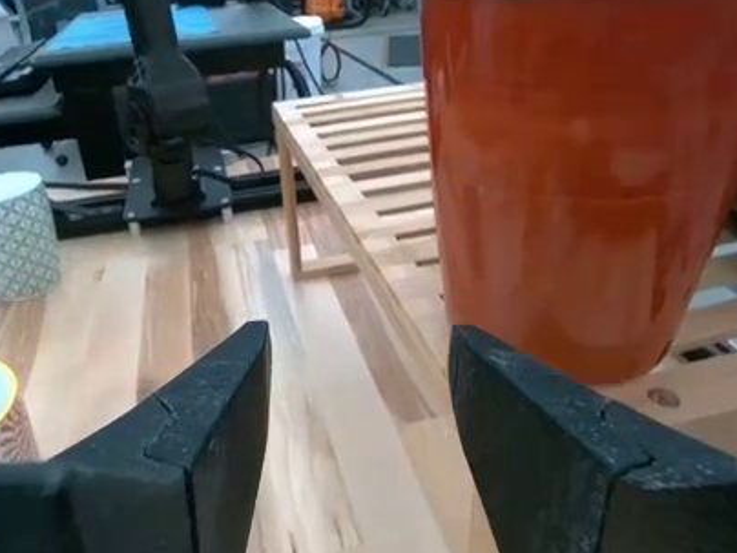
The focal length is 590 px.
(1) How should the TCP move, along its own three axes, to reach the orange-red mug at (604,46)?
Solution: Right 0.058m / up 0.051m / forward 0.048m
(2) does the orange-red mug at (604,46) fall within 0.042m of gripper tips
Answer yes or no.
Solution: No
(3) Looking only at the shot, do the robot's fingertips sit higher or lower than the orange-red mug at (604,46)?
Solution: Lower
